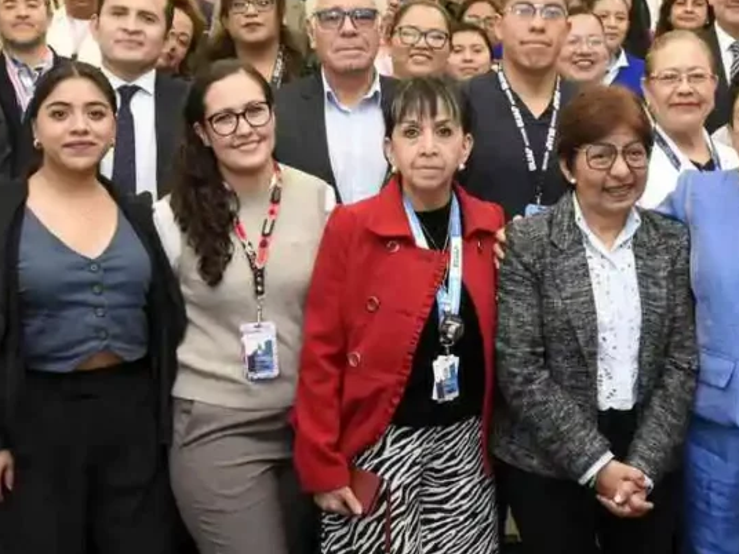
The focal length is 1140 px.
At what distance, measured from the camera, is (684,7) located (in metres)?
5.25

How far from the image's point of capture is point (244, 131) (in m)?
2.56

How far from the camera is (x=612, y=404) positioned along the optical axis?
2431mm

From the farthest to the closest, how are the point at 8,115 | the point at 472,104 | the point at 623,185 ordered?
the point at 8,115
the point at 472,104
the point at 623,185

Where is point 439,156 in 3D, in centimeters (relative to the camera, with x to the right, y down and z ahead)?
(15, -26, 244)

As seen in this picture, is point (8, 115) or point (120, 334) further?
point (8, 115)

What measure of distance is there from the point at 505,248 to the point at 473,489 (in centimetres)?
54

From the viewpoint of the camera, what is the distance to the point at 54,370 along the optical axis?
252 centimetres

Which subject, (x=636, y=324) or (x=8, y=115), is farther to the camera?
(x=8, y=115)

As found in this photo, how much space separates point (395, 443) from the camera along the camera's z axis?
2.45 metres

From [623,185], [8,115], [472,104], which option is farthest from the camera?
[8,115]

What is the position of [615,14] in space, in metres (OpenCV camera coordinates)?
(1.07, -1.14, 4.86)

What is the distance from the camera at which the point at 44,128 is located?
2589 mm

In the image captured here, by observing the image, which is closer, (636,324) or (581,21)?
(636,324)

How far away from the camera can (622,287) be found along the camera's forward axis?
243cm

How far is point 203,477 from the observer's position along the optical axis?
256 centimetres

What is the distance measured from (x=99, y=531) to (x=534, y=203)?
134 cm

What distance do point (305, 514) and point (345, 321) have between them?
0.51 m

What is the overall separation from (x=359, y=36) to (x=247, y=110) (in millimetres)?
689

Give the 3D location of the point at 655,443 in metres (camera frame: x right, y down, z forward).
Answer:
(0.60, 0.35, 2.38)

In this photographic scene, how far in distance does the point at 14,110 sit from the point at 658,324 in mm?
2267

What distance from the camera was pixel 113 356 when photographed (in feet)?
8.38

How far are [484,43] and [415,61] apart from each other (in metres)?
0.93
